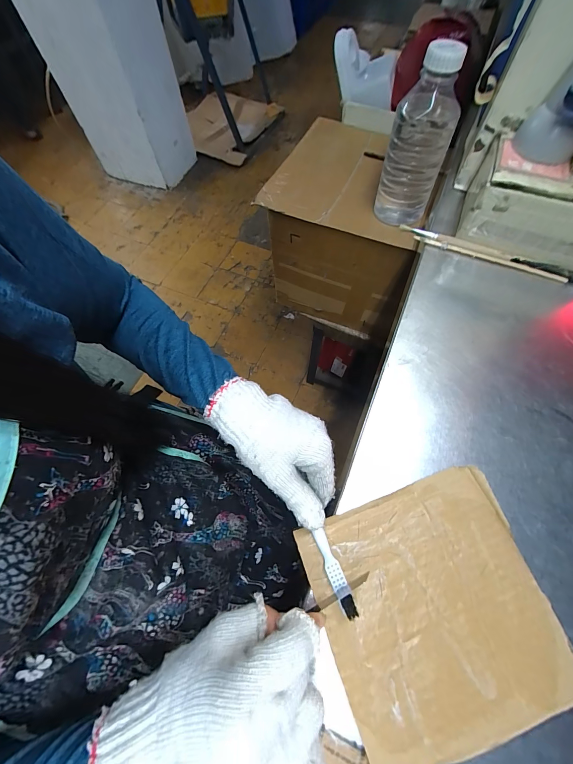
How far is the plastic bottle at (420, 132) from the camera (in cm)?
46.9
